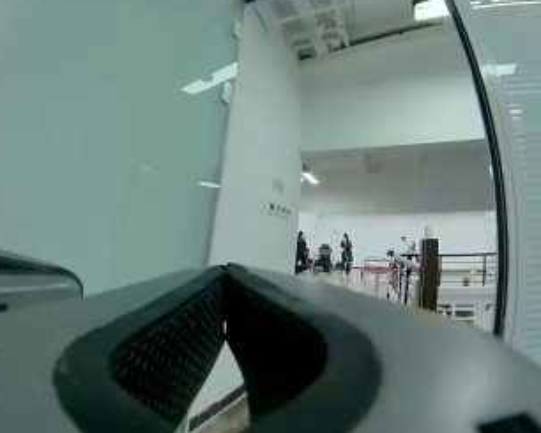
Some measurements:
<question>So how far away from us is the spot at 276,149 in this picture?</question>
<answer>around 2.167 metres</answer>
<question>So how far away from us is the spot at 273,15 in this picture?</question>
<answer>around 1.988 metres</answer>
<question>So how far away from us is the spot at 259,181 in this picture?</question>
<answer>around 1.908 metres</answer>
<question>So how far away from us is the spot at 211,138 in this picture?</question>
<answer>around 1.086 metres</answer>
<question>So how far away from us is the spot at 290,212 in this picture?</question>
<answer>around 2.572 metres</answer>
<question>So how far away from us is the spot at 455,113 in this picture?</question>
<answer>around 2.170 metres</answer>
